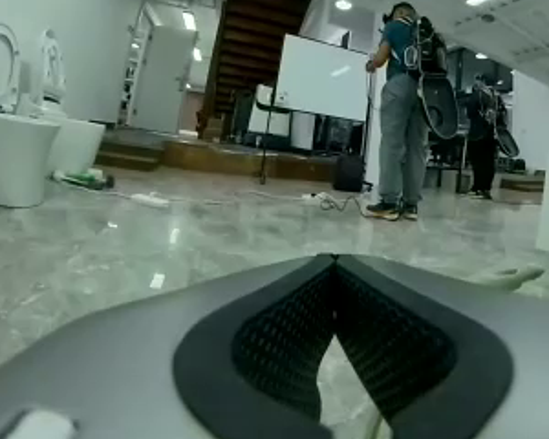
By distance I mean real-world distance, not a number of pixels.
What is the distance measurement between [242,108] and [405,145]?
133.36 inches

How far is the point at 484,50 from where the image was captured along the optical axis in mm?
3249

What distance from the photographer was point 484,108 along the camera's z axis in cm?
252.9

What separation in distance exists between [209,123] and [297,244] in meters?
3.550

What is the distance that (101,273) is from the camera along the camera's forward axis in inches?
32.19

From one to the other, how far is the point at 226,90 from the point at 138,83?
1560mm

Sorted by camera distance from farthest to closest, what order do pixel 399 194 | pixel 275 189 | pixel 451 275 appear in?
pixel 275 189
pixel 399 194
pixel 451 275

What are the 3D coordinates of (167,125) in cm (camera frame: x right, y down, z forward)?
(-187.7, -150.1, 451.0)

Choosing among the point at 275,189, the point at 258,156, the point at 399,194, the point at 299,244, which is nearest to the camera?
the point at 299,244

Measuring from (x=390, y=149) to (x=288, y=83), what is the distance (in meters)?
1.496

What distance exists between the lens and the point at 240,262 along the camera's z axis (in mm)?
1049

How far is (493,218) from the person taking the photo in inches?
73.90

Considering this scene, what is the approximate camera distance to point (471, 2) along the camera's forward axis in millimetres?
2011

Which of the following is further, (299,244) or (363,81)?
(363,81)

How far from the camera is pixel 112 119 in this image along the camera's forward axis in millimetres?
3600

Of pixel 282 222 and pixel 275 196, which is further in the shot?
pixel 275 196

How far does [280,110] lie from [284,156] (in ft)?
3.424

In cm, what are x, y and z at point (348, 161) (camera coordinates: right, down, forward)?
(77.1, -58.5, 278.7)

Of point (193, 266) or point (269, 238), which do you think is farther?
point (269, 238)

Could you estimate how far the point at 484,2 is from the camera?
228.1 centimetres

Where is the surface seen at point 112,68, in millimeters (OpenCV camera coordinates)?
(-2228, -1788, 3115)

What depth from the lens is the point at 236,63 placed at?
13.985ft

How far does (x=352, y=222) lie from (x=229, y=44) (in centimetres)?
384.3
